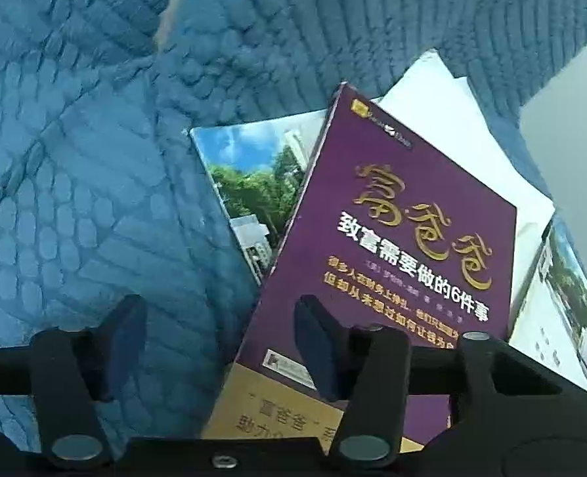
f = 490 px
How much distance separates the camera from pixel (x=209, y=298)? 20.8 centimetres.
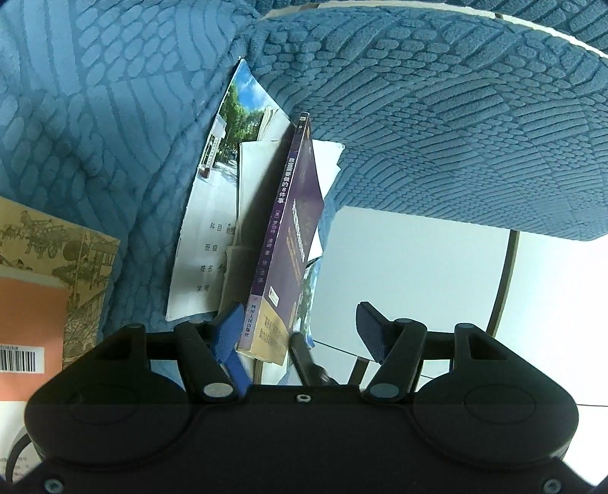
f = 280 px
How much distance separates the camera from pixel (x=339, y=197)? 45.2 centimetres.
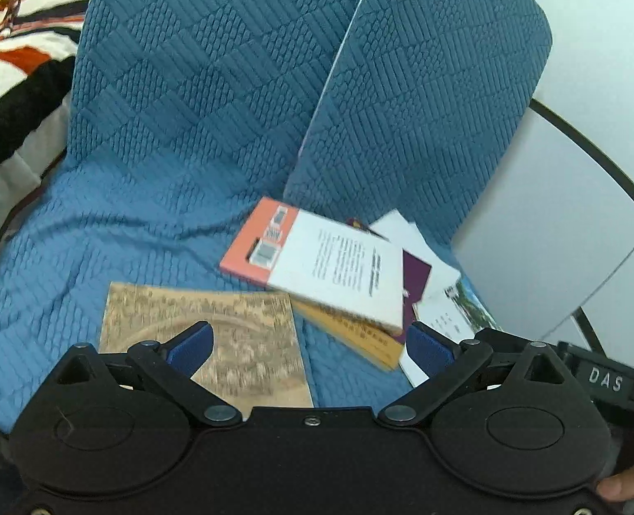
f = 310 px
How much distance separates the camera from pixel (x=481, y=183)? 50.7 centimetres.
